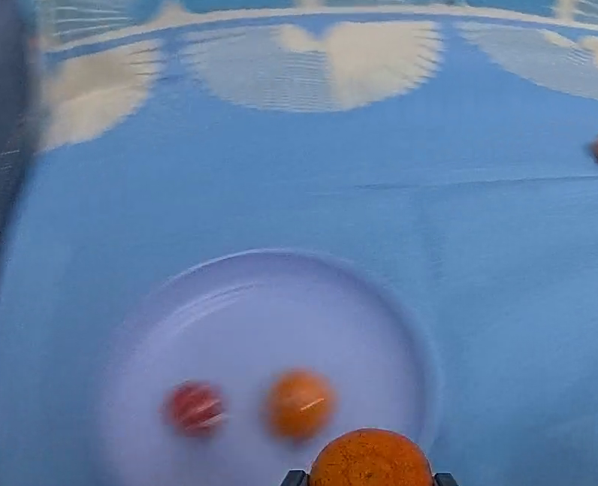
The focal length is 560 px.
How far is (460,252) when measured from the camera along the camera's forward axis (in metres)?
0.395

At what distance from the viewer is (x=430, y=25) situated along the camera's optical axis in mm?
595

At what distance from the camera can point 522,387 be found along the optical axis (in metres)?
0.315

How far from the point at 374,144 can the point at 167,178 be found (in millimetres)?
180

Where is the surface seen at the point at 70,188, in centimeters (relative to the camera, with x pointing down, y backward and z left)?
(-5.7, -48.2, 20.9)

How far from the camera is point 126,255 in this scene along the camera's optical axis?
0.422 metres

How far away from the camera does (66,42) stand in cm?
56.0

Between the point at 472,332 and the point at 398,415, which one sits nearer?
the point at 398,415

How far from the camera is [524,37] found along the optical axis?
58.7 cm

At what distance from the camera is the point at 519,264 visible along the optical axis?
383mm

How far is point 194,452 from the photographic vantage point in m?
0.304

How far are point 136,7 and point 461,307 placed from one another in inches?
18.23

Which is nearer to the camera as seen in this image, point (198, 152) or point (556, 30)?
point (198, 152)

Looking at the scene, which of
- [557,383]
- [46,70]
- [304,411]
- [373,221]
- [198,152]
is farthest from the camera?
[46,70]

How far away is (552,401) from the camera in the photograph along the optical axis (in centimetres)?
30.5

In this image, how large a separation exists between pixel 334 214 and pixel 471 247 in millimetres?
107

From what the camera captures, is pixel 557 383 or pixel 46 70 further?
pixel 46 70

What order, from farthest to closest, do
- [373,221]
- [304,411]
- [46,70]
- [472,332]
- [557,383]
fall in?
[46,70]
[373,221]
[472,332]
[557,383]
[304,411]

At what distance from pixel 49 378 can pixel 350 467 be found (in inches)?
11.39

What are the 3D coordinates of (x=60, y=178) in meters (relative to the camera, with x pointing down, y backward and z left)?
(-0.068, -0.493, 0.224)

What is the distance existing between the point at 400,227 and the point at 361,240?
0.104ft

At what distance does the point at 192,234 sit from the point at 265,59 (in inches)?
9.53

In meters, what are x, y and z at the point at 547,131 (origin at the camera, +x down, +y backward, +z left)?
(-0.112, -0.480, -0.225)
